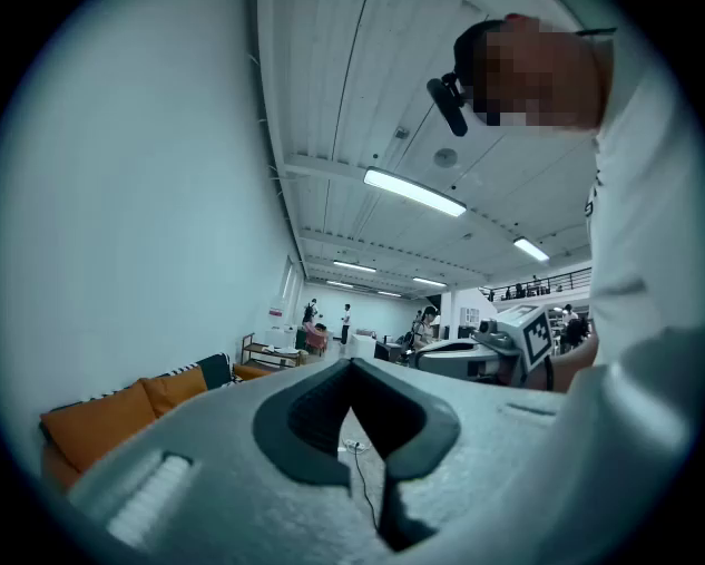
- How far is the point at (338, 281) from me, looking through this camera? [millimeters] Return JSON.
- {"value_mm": 5477}
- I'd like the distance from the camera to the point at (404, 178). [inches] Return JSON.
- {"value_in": 57.6}
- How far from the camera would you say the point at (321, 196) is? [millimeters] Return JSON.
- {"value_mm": 2447}
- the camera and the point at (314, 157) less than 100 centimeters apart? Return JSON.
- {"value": false}
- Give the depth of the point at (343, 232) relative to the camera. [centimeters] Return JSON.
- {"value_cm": 352.9}
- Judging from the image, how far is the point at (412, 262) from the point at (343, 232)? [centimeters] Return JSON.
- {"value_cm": 198.9}
